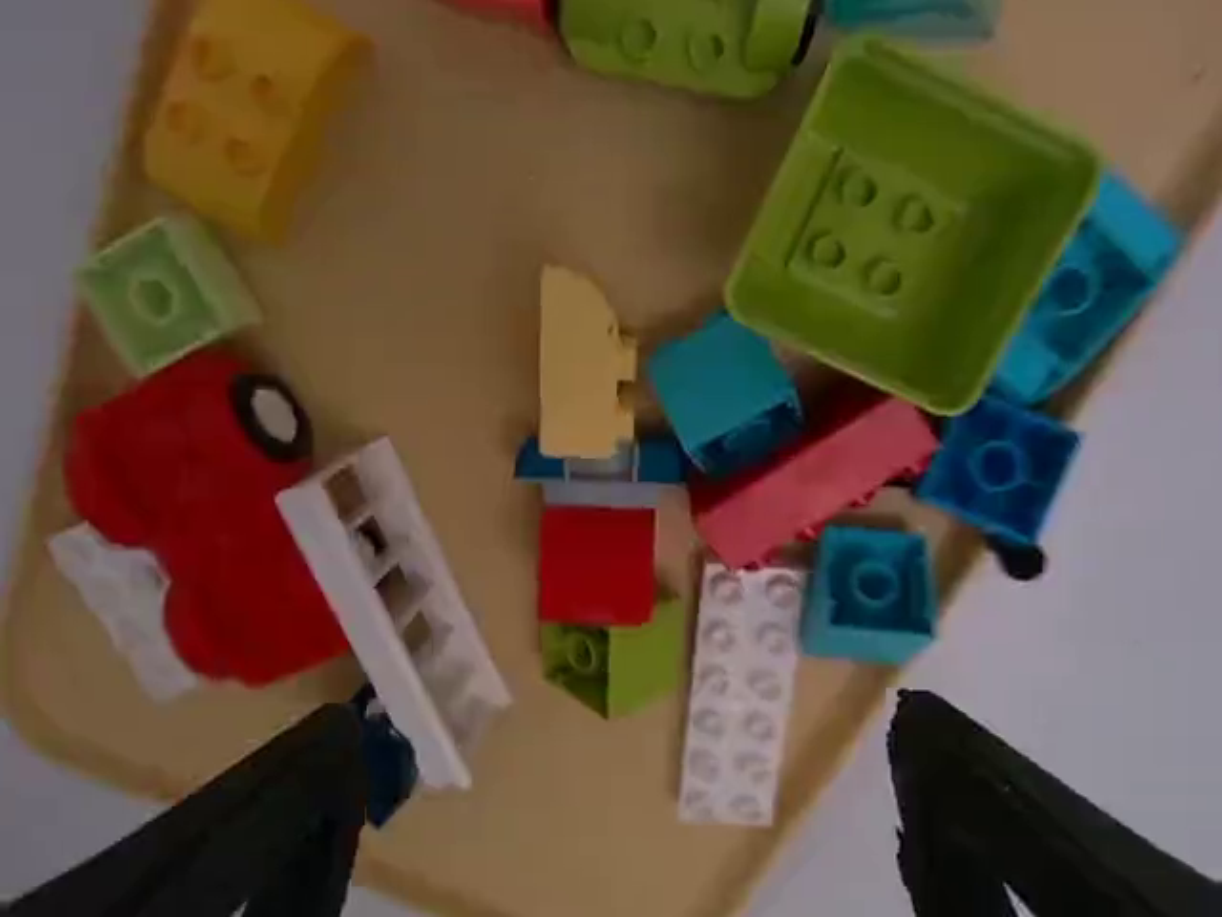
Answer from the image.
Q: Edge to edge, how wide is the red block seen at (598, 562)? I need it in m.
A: My estimate is 0.033 metres.
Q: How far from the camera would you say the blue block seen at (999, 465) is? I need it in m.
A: The blue block seen at (999, 465) sits about 0.199 metres away.
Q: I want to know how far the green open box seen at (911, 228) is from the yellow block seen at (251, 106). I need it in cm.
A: Around 16.9 centimetres, point to point.
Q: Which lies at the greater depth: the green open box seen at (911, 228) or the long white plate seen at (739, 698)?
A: The long white plate, by depth.
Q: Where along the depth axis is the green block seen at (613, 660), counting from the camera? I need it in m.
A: Estimated at 0.219 metres.
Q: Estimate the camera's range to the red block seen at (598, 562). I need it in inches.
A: About 8.5 inches.
